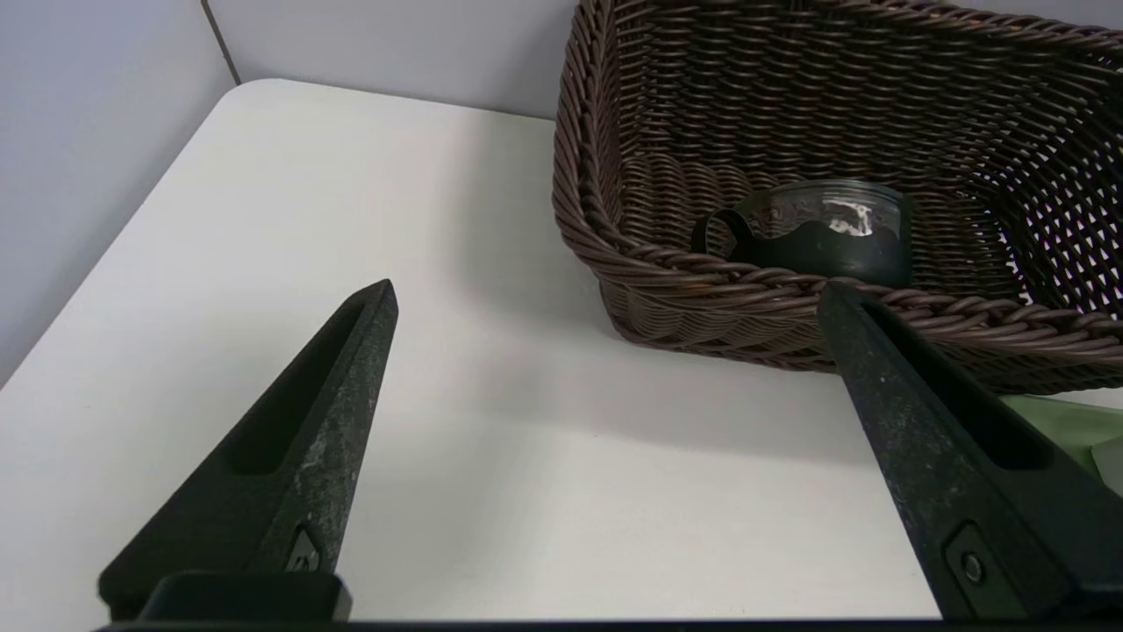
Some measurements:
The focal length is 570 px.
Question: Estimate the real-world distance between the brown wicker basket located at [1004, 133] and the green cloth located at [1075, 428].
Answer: 16.4 centimeters.

